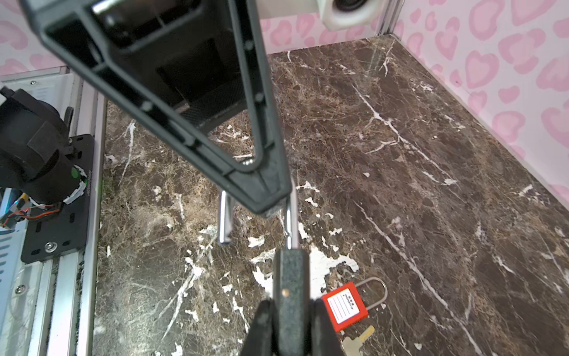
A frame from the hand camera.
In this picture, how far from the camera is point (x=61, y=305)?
32.5 cm.
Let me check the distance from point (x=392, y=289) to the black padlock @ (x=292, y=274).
31.7 cm.
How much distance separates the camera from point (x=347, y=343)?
31.2 cm.
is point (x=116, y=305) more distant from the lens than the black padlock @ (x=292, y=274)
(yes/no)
Yes.
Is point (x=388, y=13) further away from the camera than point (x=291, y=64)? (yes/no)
Yes.
